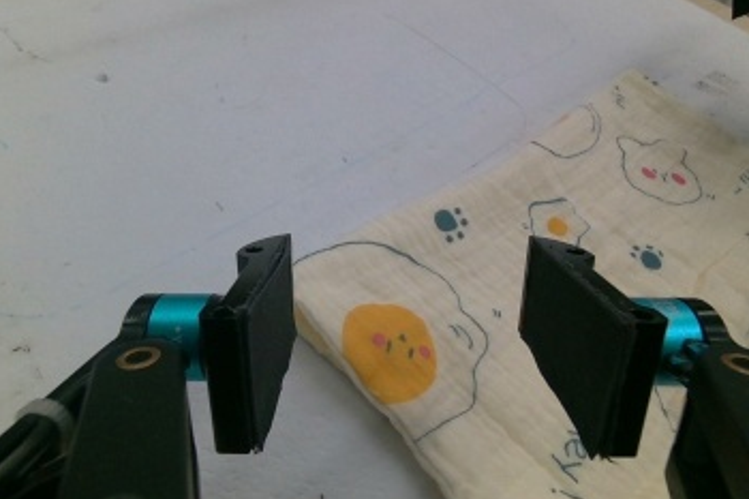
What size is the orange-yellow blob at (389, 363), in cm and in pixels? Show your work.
Physical size ≈ 3.5 cm
Edges: (389, 305), (389, 403)
Size in pixels = 403 - 305 = 98 px
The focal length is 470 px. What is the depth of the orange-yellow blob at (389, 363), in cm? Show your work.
Distance = focal length * physical size / size in pixels = 470 * 3.5 / 98 = 16.8 cm
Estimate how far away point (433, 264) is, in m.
0.197
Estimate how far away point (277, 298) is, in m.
0.089
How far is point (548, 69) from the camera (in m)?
0.323
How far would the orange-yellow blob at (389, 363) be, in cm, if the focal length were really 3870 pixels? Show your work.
Distance = focal length * physical size / size in pixels = 3870 * 3.5 / 98 = 138.2 cm
